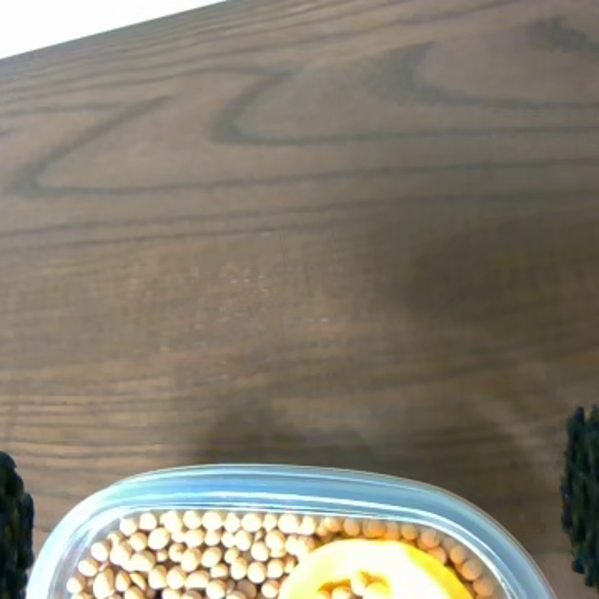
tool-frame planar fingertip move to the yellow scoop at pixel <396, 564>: 0.036 m to the right, then 0.068 m down
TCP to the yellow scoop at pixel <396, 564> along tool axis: 0.041 m
